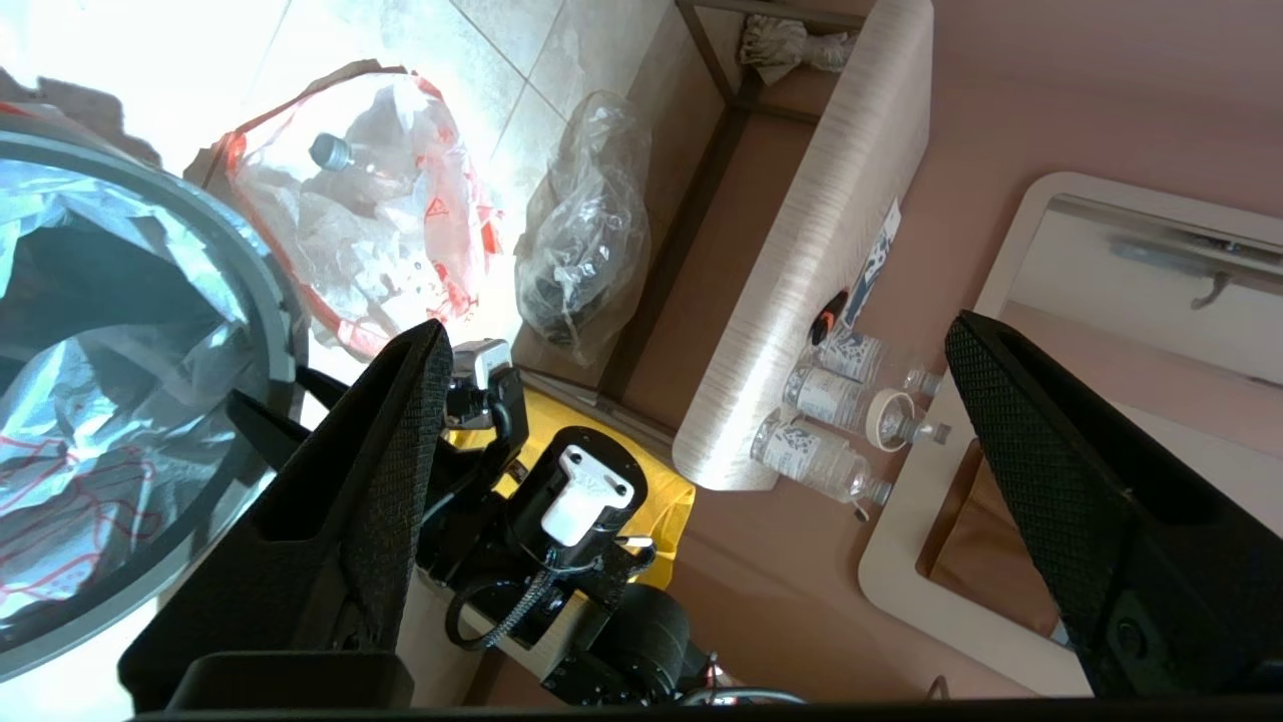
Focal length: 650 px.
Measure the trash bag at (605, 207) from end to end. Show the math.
Physical size ≈ 35.9 cm
Endpoints: (549, 343), (641, 121)
Size in pixels = √((641 − 549)² + (343 − 121)²) = 240 px
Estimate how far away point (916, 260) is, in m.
1.065
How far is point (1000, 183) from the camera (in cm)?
103.4
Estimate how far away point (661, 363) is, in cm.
123.9
